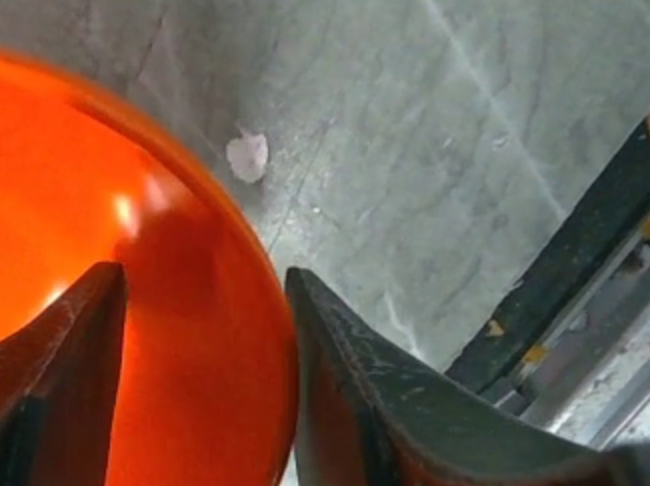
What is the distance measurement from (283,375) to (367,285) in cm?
6.4

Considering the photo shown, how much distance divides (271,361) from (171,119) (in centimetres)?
5.7

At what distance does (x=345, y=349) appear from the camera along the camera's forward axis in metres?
0.104

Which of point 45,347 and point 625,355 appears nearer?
point 45,347

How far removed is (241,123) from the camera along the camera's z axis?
0.158 meters

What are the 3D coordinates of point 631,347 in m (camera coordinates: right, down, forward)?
(0.076, 0.026, 0.212)

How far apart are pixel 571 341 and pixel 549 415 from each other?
0.020m

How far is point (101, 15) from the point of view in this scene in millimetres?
141

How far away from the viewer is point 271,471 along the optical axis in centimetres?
12.6

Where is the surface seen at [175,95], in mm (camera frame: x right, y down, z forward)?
(-30, -29, 152)

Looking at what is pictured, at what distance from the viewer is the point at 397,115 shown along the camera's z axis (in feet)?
0.544

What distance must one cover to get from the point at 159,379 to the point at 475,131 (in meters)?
0.084

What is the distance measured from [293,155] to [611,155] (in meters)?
0.072

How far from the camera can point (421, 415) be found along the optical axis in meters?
0.081

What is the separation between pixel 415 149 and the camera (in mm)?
171

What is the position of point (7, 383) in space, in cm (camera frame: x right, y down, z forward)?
(-3.5, 1.5, 8.3)

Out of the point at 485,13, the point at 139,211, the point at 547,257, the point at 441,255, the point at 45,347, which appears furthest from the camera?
the point at 547,257

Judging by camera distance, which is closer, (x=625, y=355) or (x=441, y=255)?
(x=441, y=255)

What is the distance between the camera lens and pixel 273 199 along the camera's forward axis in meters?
0.168

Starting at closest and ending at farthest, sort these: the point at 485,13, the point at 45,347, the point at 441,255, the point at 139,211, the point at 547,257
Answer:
the point at 45,347
the point at 139,211
the point at 485,13
the point at 441,255
the point at 547,257

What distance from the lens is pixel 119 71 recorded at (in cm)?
14.7

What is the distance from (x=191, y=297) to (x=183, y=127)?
3.6 centimetres
